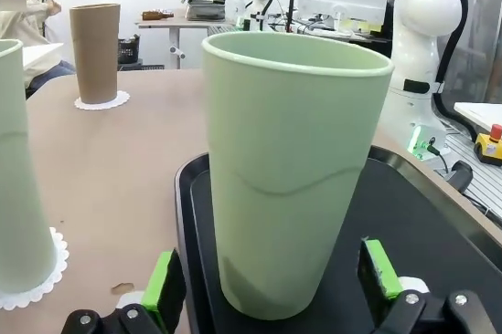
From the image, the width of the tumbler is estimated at 7 centimetres.
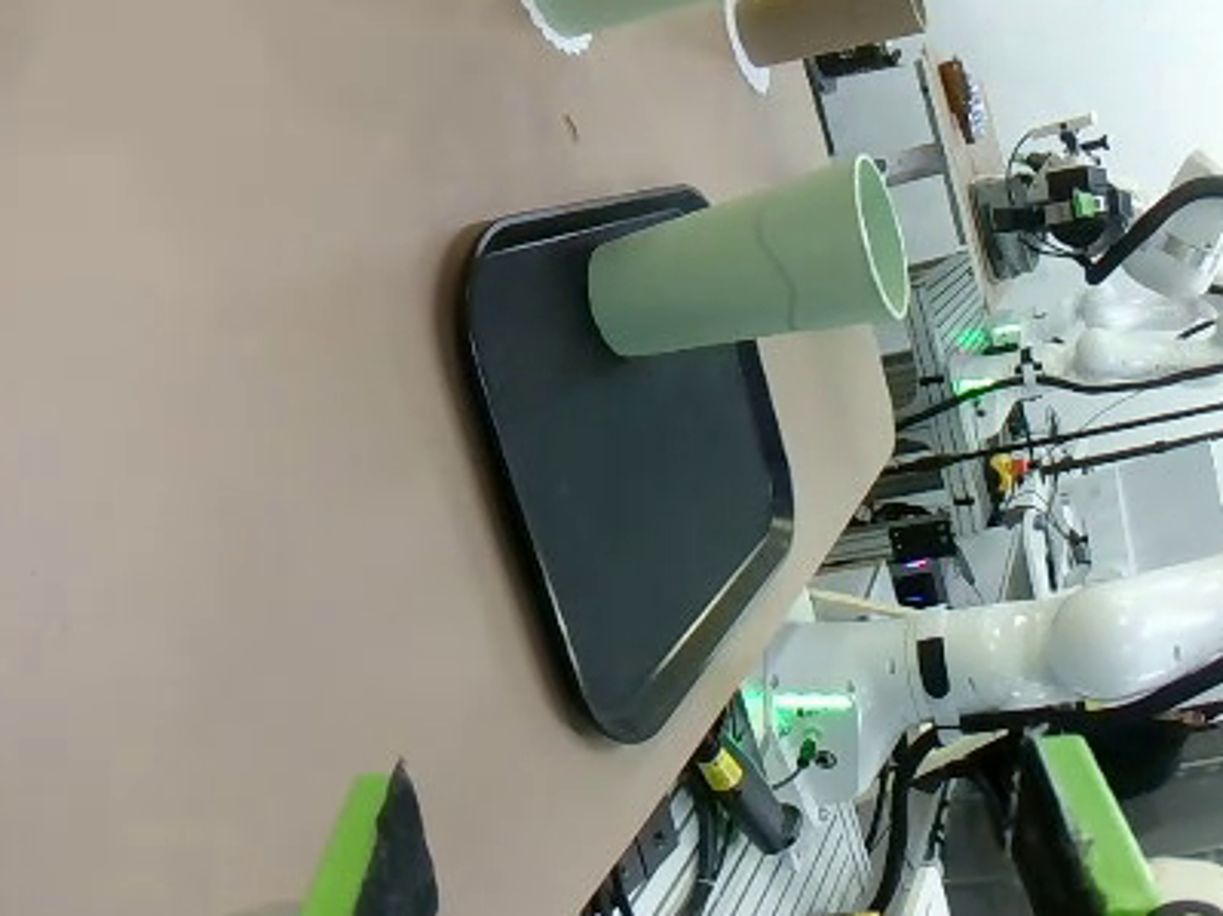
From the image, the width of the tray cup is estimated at 7 centimetres.
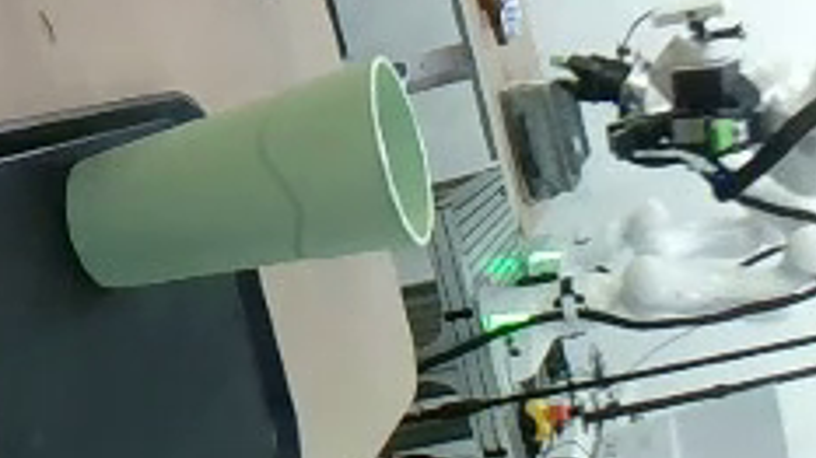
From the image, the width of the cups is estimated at 7 centimetres.
